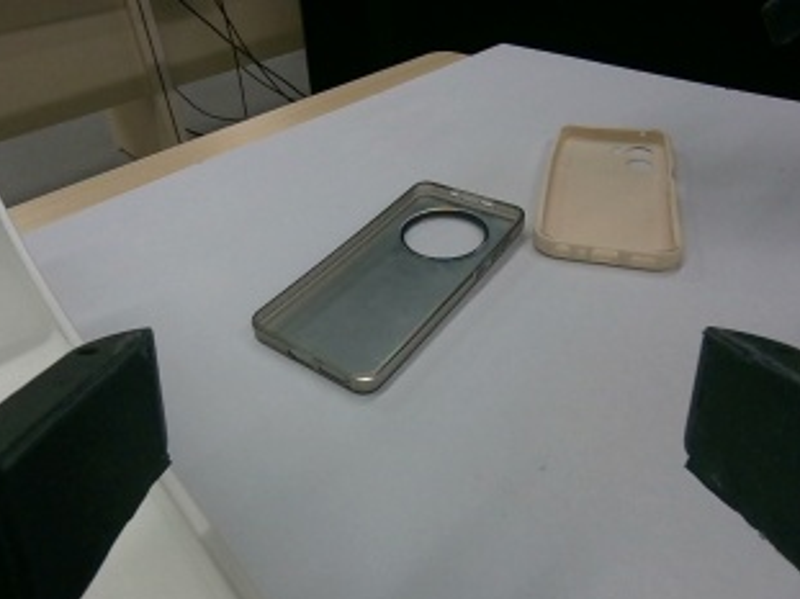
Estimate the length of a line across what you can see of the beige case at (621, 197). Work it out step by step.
Physical span ~ 8.6 cm
Opposite edges: (543, 187), (676, 204)
Span in the image = sqrt((676 - 543)**2 + (204 - 187)**2) = 134 px
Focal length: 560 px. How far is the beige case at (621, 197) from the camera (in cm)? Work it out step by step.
Depth = focal length * physical span / span in the image = 560 * 8.6 / 134 = 35.9 cm
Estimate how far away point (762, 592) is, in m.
0.182
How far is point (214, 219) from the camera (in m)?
0.384
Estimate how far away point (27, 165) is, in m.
2.078
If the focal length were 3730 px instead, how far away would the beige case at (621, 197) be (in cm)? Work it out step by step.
Depth = focal length * physical span / span in the image = 3730 * 8.6 / 134 = 239.4 cm
